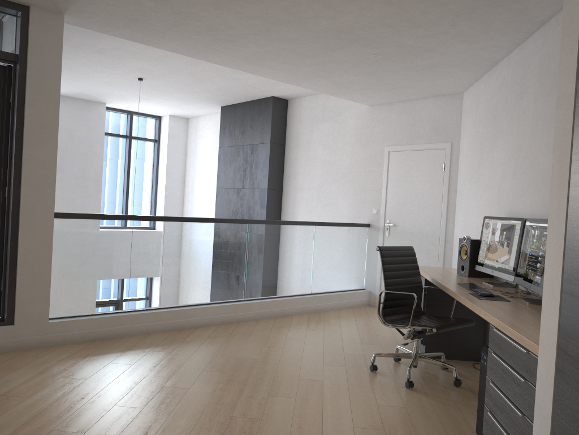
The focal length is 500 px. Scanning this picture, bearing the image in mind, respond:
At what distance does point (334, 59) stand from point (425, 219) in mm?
2370

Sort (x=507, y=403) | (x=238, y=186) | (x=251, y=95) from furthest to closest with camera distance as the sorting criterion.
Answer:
(x=238, y=186), (x=251, y=95), (x=507, y=403)

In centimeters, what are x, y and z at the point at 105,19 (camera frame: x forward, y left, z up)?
(411, 151, 162)

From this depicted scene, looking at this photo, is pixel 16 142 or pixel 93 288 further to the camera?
pixel 93 288

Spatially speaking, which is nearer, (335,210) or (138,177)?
(335,210)

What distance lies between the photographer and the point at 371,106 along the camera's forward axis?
6851mm

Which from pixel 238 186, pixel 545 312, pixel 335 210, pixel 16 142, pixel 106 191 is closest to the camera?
pixel 545 312

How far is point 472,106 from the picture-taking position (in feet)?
17.7

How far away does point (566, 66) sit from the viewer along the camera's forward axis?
1.97 meters

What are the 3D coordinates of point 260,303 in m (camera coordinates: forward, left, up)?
(5.55, 0.32, -0.95)

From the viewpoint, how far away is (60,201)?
356 inches

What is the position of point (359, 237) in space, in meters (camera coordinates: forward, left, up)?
(6.71, -0.94, -0.27)

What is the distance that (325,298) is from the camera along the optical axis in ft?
20.4

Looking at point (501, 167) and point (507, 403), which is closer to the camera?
point (507, 403)

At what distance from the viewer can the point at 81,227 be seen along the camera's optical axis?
4.33 metres

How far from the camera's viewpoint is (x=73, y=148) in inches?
360

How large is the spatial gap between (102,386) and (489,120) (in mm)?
4033

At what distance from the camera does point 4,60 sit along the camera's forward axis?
12.8ft

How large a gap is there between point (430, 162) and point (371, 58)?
73.9 inches

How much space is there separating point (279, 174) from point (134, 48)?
307 centimetres

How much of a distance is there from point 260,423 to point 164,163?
323 inches

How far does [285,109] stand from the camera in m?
8.15

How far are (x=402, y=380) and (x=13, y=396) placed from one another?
2665 mm
